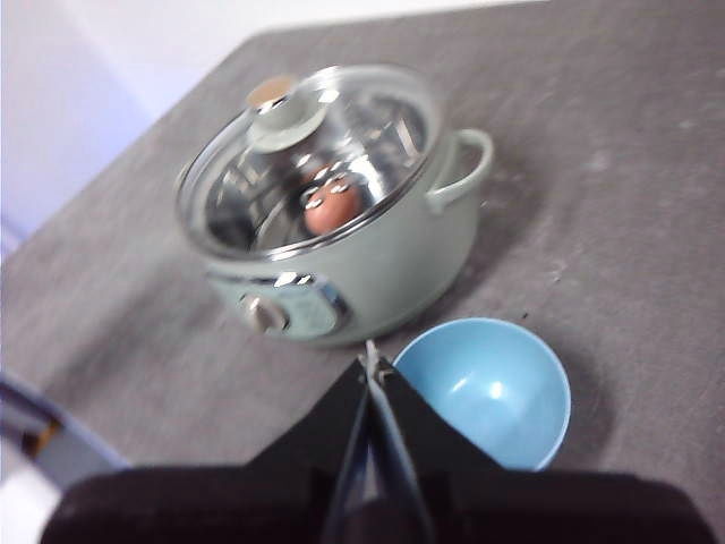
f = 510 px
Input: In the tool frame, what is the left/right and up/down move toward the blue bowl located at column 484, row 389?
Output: right by 8.3 cm, then down by 14.3 cm
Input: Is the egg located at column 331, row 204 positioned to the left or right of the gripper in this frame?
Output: left
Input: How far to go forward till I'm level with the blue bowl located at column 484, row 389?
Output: 20.0 cm
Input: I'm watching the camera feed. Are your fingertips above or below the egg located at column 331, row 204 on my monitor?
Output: below
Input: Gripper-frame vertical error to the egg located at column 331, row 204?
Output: down by 3.8 cm
